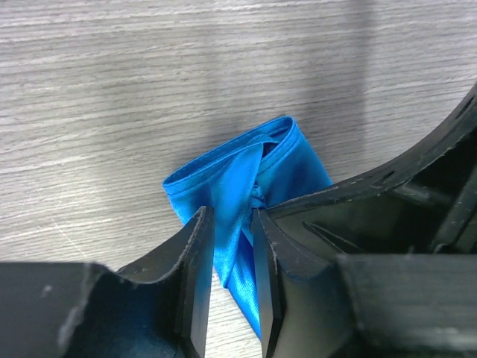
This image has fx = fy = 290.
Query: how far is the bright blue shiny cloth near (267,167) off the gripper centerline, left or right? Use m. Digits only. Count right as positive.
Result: 0.019
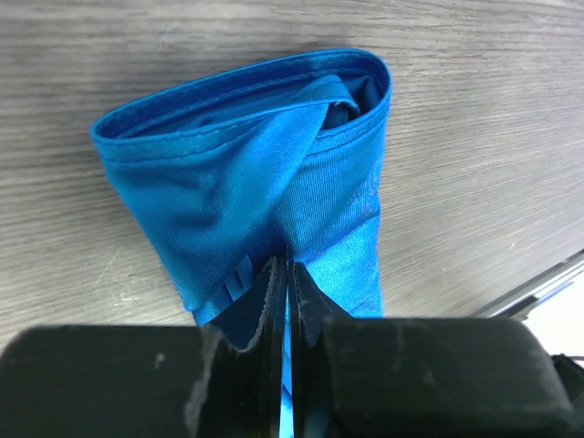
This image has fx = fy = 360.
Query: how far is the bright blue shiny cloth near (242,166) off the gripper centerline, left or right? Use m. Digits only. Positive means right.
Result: -0.012
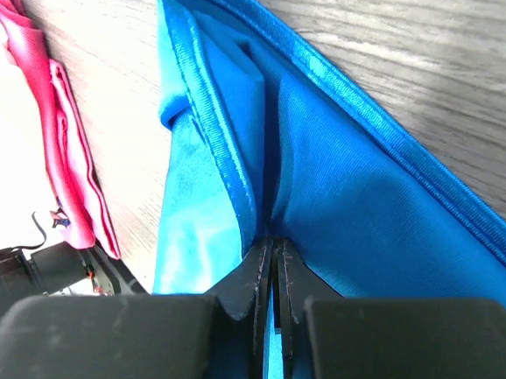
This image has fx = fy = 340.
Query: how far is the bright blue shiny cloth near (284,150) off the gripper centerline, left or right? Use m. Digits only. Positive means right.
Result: 0.004
